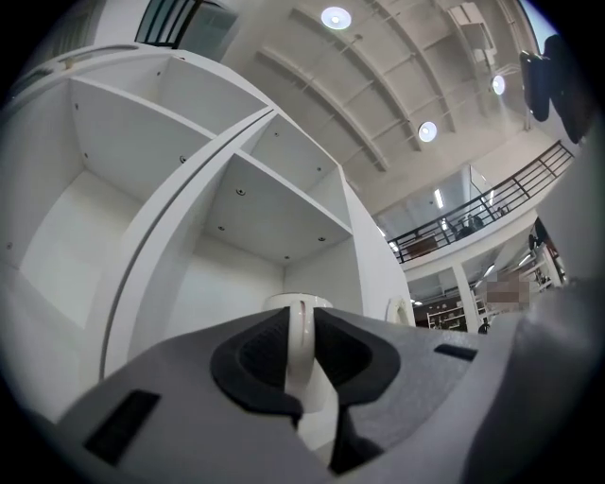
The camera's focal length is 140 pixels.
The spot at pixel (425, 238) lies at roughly 3.40m from the camera.
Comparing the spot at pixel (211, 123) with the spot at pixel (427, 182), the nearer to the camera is the spot at pixel (211, 123).
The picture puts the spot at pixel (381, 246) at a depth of 1.35m.
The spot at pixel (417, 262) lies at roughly 3.08m from the camera.
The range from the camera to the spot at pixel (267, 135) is 0.38m.
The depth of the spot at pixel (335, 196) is 0.39m.
